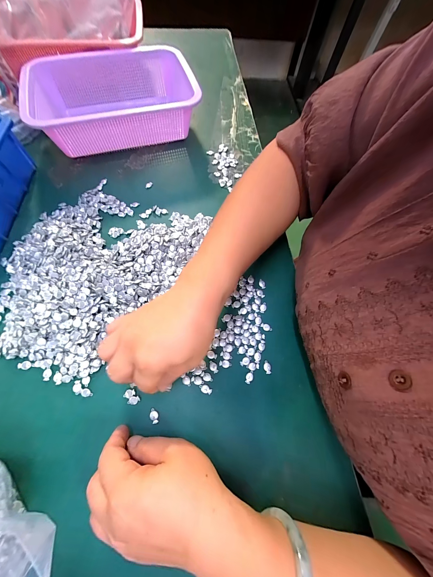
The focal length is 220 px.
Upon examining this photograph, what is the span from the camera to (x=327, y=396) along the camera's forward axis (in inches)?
7.99

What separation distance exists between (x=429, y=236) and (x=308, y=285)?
0.100 meters

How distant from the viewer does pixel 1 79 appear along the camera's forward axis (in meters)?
0.328

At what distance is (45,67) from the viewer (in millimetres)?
372

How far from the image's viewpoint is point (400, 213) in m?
0.161

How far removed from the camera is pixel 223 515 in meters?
0.148

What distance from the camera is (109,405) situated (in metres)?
0.237

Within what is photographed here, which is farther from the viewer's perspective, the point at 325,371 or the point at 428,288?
the point at 325,371

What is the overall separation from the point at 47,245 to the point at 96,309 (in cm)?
10.8

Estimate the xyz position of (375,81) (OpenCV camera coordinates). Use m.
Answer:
(0.127, -0.165, 0.177)

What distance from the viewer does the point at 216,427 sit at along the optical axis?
23.0 centimetres

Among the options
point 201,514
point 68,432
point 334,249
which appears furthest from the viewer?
point 68,432

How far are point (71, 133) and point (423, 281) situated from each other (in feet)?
1.504

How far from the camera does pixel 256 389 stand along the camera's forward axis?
246mm

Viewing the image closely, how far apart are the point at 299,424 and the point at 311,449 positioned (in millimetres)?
24

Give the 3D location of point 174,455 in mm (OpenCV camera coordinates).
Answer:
(-33, 128, 171)

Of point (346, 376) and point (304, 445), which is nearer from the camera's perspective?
point (346, 376)

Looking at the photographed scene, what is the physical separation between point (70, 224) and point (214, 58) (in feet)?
1.850

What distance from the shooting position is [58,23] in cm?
42.9

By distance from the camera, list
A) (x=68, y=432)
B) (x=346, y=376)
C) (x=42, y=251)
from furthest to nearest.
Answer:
(x=42, y=251) → (x=68, y=432) → (x=346, y=376)

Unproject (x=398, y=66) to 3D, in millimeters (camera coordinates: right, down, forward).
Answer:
(133, -163, 163)

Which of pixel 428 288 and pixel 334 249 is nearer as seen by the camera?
pixel 428 288

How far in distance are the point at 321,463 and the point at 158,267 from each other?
0.915 ft
